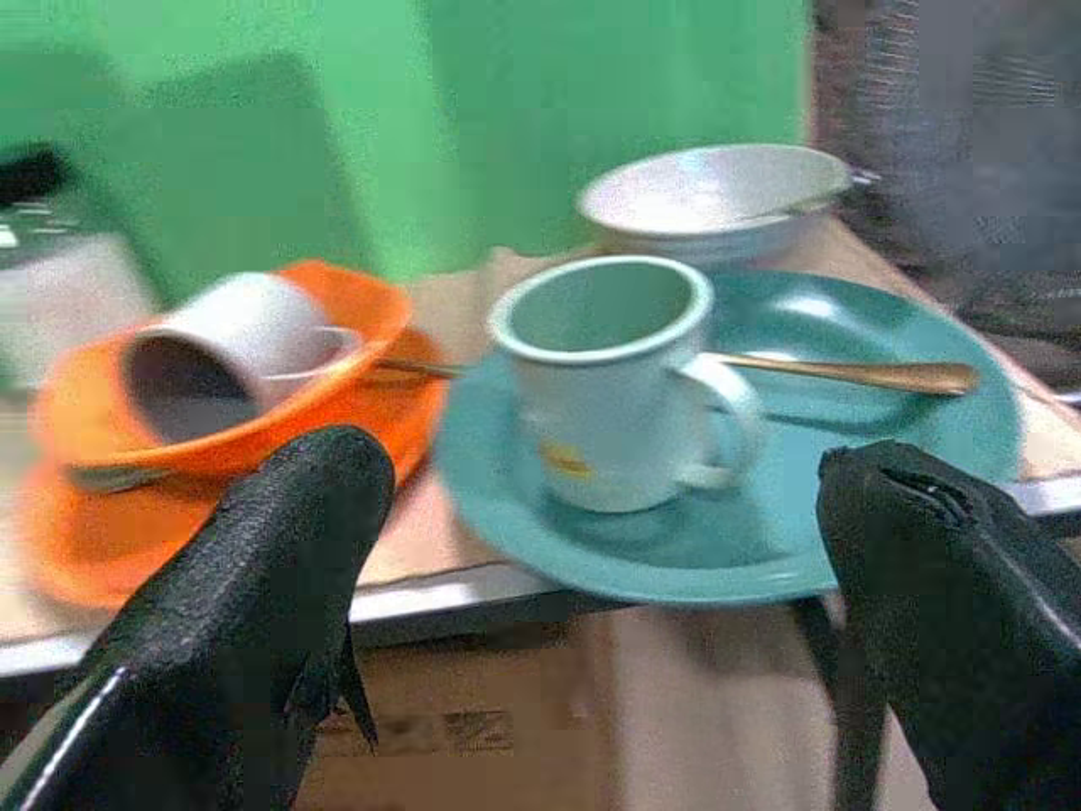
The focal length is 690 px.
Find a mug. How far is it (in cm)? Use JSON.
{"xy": [620, 384], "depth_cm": 23.6}
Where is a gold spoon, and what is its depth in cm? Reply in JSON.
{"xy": [929, 379], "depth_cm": 27.8}
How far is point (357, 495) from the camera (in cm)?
8.8
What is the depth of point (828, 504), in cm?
9.6
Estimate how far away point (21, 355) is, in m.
0.44
